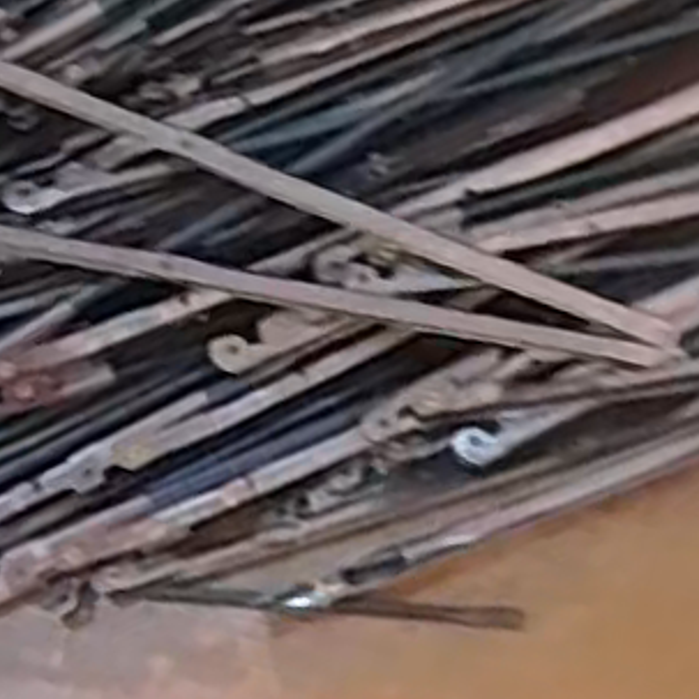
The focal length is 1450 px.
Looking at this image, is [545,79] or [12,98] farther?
[545,79]

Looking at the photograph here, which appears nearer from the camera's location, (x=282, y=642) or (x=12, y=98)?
(x=12, y=98)

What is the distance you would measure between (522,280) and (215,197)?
2.20 inches

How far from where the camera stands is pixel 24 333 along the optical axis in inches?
9.66

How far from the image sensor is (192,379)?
0.850 feet

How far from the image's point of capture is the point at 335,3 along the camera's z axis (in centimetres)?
25.7

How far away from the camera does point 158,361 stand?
0.257 m

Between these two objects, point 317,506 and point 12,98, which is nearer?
point 12,98

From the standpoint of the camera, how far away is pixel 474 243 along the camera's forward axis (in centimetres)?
25.6

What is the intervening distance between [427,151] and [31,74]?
0.073 meters

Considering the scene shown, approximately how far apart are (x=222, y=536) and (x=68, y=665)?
3.6 centimetres

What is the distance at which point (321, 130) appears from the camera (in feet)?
0.834

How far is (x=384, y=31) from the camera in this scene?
0.856ft

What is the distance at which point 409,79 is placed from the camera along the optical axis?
0.261 m

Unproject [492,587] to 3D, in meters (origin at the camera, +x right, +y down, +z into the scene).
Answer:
(0.025, 0.042, 0.261)

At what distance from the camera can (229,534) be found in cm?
26.0

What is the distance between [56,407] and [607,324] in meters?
0.098

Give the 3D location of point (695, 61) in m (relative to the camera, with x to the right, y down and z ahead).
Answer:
(0.066, -0.055, 0.276)

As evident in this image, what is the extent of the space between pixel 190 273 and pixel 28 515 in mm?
54

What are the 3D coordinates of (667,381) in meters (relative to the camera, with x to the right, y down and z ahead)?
(0.056, 0.006, 0.259)
